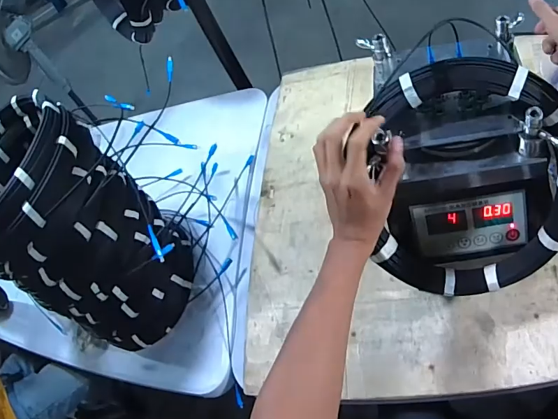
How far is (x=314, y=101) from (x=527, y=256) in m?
0.605

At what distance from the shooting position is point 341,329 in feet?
1.456

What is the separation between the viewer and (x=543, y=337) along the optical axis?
534mm

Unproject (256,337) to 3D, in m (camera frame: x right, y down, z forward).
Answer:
(-0.051, 0.225, 0.744)

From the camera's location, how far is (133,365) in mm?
869

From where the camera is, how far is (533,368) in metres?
0.524

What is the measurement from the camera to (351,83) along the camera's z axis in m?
0.939

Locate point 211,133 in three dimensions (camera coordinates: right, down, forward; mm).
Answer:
(-179, -184, 1093)

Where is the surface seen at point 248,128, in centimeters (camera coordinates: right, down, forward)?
(-7.8, -19.0, 103.3)

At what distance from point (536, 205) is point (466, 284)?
15.4 cm

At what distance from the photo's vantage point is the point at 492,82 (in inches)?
15.94

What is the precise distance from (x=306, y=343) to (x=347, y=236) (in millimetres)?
139

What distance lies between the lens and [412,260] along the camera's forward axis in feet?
1.845

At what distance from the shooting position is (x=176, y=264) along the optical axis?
82.4 centimetres

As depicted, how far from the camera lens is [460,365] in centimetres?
58.2

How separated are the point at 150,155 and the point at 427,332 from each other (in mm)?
817
